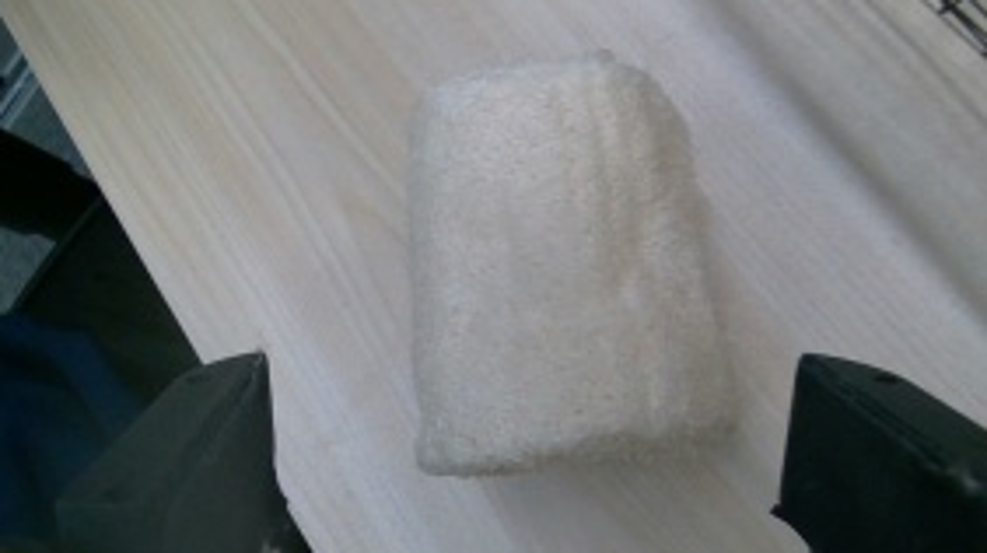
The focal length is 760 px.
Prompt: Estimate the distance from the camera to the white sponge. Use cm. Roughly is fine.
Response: 13

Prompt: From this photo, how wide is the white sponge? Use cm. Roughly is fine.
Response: 6

